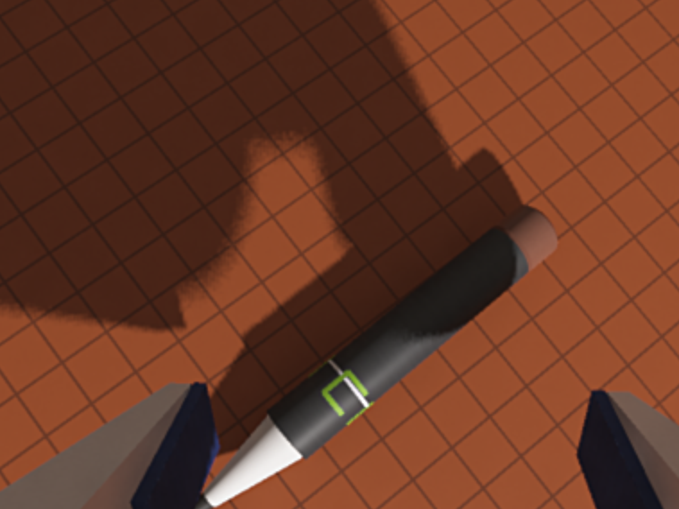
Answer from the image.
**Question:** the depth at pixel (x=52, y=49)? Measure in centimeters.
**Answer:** The camera is 14.8 cm from pixel (x=52, y=49).

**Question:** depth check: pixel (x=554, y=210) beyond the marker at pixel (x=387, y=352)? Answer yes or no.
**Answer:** Yes

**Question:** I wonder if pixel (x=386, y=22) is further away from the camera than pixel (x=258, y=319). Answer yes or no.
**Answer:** Yes

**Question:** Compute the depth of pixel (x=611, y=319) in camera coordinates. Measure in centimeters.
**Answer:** It's 12.8 cm away.

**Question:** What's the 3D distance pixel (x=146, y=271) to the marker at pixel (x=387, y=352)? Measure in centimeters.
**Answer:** My estimate is 5.9 cm.

